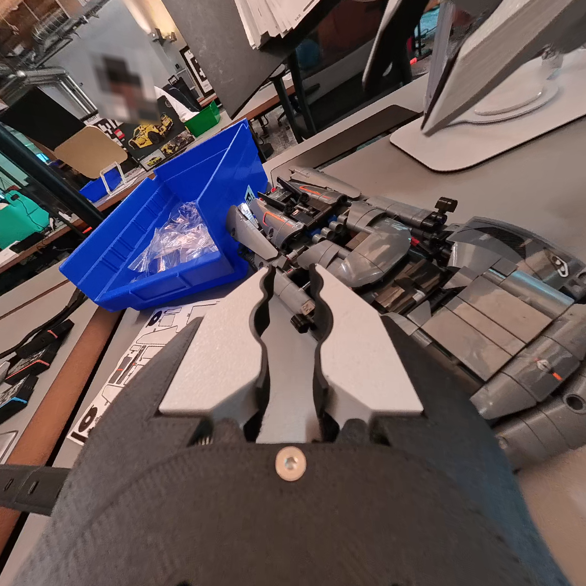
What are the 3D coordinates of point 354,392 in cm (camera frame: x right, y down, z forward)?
(1.7, 2.7, 6.7)

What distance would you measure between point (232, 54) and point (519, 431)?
1.116 feet

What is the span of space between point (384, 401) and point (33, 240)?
2544 millimetres

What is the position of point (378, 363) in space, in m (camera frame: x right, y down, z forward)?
(0.026, 0.021, 0.075)

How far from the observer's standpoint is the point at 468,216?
21.7 cm

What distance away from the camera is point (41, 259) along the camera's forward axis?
1932mm

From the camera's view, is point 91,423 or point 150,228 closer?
point 91,423

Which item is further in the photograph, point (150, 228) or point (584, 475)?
point (150, 228)

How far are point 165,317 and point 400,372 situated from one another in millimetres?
309

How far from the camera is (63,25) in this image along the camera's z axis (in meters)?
4.736

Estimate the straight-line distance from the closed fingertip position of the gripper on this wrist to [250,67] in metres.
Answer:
0.208

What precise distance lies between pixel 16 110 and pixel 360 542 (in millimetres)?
2091

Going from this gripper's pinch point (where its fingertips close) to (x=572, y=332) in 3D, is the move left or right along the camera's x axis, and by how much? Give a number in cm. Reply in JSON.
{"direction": "right", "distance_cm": 11.4}

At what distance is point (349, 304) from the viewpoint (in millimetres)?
101

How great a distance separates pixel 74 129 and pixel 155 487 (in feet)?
6.810

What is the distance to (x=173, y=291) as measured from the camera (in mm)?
294

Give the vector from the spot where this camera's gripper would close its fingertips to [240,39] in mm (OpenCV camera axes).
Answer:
(-48, -217, 74)

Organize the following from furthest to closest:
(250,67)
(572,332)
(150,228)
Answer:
(150,228) → (250,67) → (572,332)

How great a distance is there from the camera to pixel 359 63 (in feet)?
3.337

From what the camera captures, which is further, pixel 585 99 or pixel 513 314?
pixel 585 99

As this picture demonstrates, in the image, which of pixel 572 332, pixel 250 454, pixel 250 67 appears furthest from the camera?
pixel 250 67

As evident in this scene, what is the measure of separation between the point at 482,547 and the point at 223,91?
324 mm

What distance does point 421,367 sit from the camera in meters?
0.074

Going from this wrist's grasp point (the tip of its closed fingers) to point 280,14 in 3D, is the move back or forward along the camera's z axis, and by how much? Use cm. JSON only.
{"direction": "forward", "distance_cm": 4.3}

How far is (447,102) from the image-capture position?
96 millimetres

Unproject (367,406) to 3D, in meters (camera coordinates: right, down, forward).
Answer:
(0.019, 0.029, 0.063)

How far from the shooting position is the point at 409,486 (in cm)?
4.6
